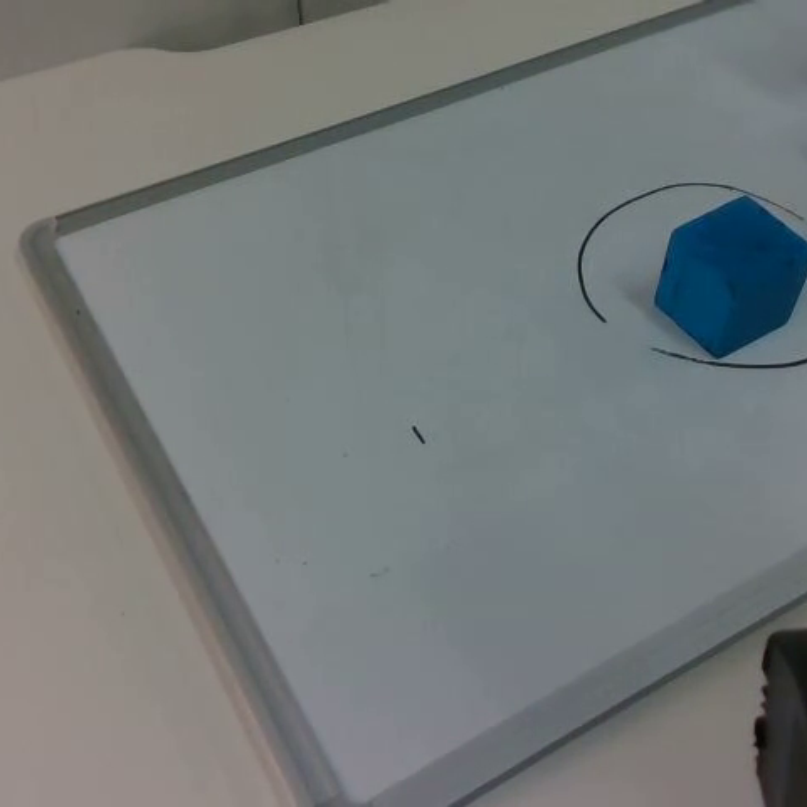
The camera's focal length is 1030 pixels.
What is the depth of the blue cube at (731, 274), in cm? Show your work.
True size ≈ 6.7 cm
Endpoints: (684, 328), (780, 220)
Size in pixels = √((780 − 684)² + (328 − 220)²) = 144 px
Distance from the camera = focal length × true size ÷ size in pixels = 1030 × 6.7 ÷ 144 = 47.9 cm
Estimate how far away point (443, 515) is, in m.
0.452
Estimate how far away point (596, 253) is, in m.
0.563
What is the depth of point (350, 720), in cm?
39.2
